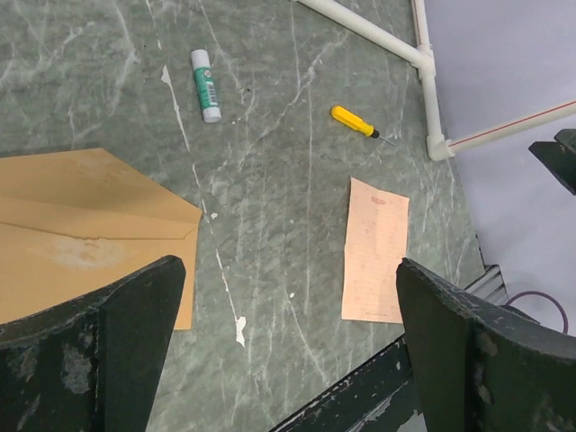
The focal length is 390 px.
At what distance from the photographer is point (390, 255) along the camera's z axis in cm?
62.9

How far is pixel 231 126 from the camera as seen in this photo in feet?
1.581

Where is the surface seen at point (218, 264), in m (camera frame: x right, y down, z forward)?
(-0.078, 0.054, 0.439)

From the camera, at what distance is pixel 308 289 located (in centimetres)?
51.2

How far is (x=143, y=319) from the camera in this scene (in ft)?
0.377

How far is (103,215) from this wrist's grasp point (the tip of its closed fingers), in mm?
285

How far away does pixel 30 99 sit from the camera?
0.355 metres

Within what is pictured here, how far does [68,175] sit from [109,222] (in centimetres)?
5.5

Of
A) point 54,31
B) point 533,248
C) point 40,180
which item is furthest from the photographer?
point 533,248

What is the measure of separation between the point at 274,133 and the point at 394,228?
26.8 centimetres

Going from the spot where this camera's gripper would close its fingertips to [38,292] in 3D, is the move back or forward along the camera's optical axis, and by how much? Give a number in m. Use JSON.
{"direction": "forward", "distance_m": 0.185}

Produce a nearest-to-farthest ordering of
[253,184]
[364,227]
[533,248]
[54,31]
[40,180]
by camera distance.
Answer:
1. [40,180]
2. [54,31]
3. [253,184]
4. [364,227]
5. [533,248]

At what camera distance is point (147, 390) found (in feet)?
0.387

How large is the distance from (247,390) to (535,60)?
766 mm

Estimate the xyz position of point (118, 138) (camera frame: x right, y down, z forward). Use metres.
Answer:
(-0.170, -0.078, 0.396)

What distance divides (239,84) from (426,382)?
0.457 m

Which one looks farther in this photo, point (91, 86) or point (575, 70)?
point (575, 70)

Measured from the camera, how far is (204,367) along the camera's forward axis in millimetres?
410

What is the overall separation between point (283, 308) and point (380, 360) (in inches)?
7.68

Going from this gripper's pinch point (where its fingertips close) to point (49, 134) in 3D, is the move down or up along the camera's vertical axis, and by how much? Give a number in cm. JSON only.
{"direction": "up", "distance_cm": 9.2}

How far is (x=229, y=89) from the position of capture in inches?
19.29

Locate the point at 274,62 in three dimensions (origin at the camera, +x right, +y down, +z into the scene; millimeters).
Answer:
(-19, -214, 544)

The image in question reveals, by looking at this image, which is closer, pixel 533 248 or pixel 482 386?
pixel 482 386

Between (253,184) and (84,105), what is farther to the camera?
(253,184)

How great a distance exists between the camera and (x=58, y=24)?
1.246 feet

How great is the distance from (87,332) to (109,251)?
0.312 m

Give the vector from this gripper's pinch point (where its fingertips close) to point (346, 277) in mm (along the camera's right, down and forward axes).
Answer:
(85, 71, 409)
